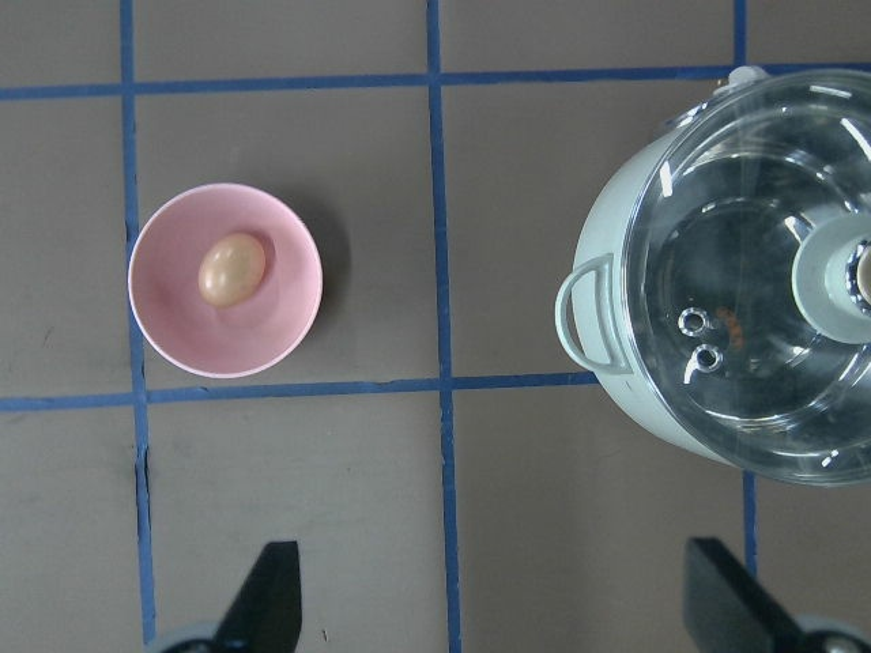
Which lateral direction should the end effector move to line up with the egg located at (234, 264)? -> left
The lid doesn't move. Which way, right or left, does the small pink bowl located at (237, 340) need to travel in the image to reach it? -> right
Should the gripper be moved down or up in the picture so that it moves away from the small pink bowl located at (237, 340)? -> down
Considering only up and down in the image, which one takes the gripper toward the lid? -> up
